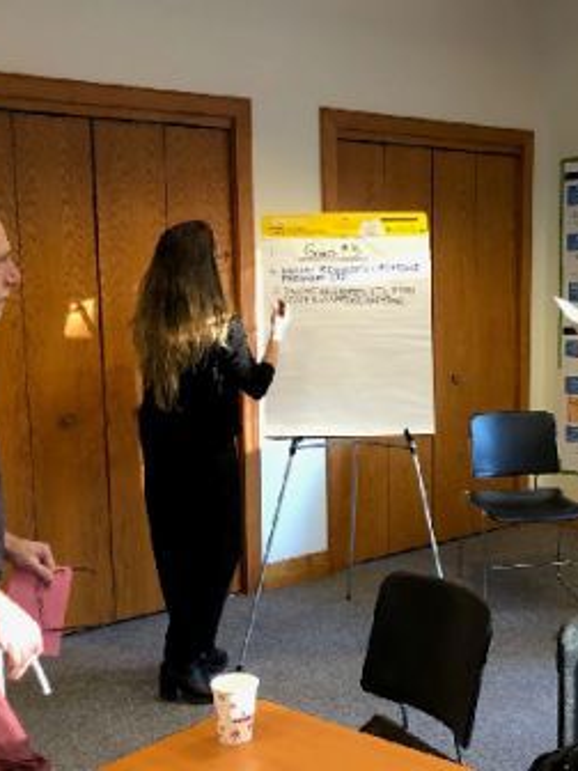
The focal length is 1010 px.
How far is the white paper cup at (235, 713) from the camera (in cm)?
157.6
